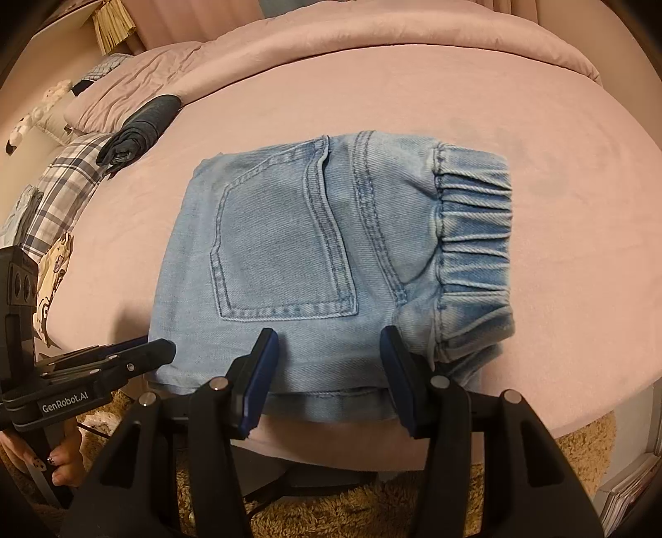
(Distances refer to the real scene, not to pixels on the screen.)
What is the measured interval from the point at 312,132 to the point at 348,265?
200 mm

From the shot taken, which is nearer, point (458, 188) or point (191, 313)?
point (458, 188)

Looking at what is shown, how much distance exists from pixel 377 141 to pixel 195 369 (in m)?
0.179

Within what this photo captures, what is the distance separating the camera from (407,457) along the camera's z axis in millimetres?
102

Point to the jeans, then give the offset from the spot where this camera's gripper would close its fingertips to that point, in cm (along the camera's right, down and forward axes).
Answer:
[331,257], offset (-0.1, -4.4, 0.4)

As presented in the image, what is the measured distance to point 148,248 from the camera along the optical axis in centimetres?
23.9

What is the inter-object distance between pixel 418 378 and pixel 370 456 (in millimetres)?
68

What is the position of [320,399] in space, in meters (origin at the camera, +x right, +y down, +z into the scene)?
(-0.006, 0.069, 0.125)

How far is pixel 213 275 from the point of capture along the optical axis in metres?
0.168

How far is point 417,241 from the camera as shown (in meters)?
0.111

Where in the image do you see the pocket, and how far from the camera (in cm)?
[281,248], 14.7 cm

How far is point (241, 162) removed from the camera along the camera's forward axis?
0.593ft

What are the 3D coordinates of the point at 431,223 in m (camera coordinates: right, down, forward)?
(0.045, -0.022, 0.106)

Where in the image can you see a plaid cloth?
(62,182)

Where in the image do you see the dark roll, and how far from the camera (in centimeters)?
[137,132], 40.4 centimeters

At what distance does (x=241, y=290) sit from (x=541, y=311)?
192 mm

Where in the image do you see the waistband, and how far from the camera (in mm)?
(472, 244), 96 mm

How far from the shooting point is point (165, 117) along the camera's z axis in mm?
467

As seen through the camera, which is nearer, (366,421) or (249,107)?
(366,421)

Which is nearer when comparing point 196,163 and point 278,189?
point 278,189

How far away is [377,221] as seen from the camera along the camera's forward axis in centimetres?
11.9

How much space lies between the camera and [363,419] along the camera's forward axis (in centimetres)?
11.7
